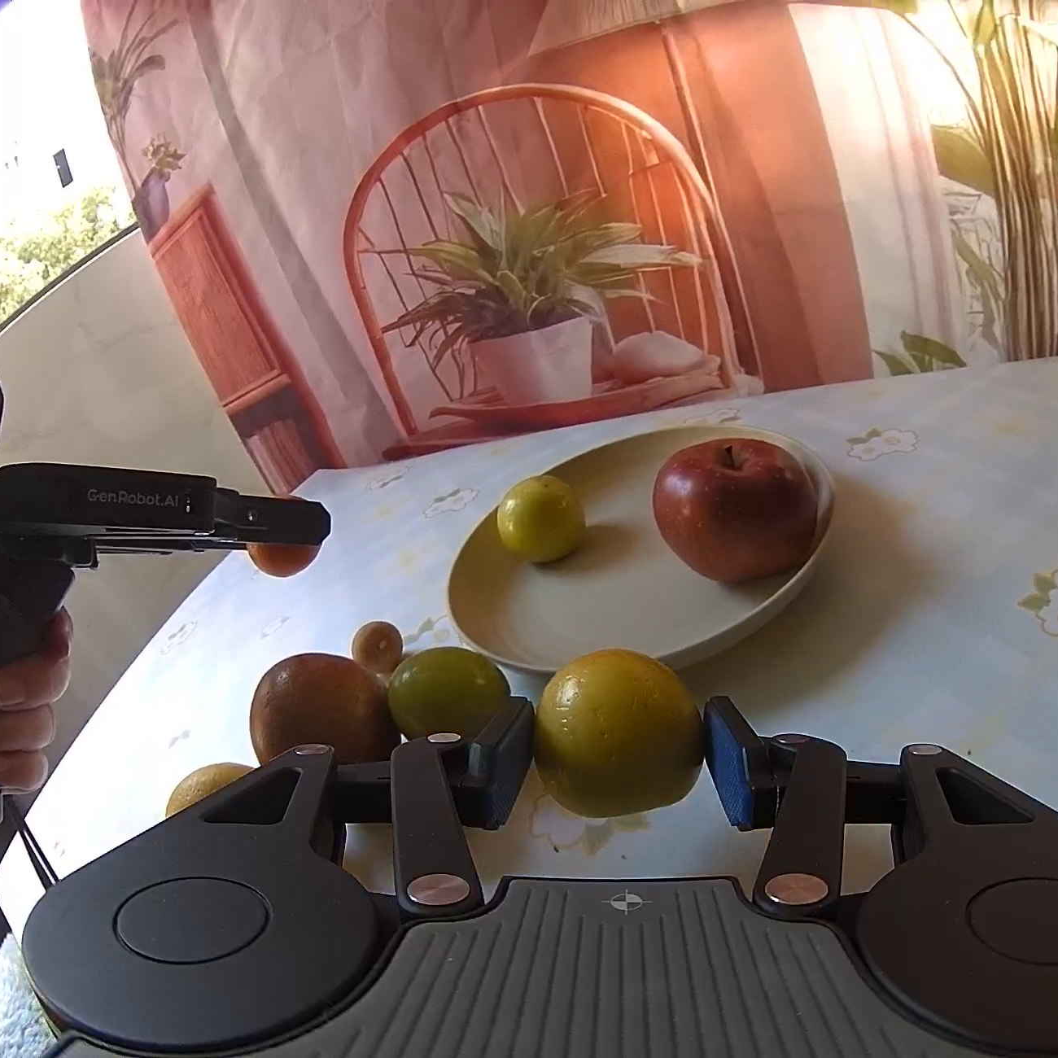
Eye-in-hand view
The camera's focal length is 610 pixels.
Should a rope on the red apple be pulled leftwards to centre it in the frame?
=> yes
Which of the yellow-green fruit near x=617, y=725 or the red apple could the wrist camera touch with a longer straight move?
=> the red apple
